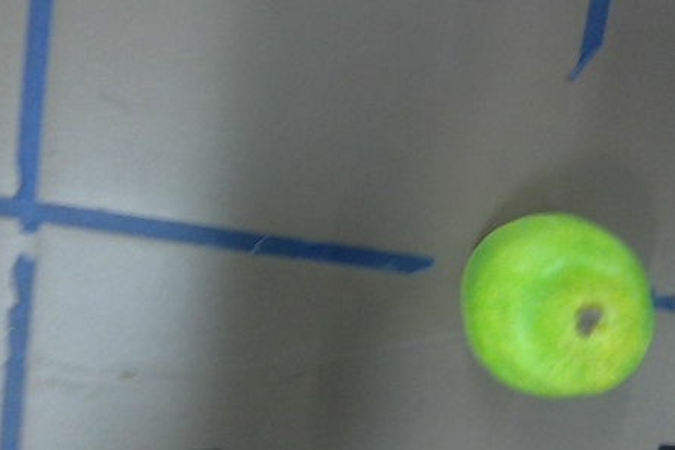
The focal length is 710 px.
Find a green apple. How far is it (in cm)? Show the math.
Position in the image: (556, 307)
Edge pixels: (462, 305), (652, 305)
Apparent span = 652 − 462 = 190 px
True span ≈ 7.7 cm
Depth = focal length × true span / apparent span = 710 × 7.7 / 190 = 28.8 cm
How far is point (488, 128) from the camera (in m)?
0.330
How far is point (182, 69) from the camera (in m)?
0.316
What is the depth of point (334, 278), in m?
0.334
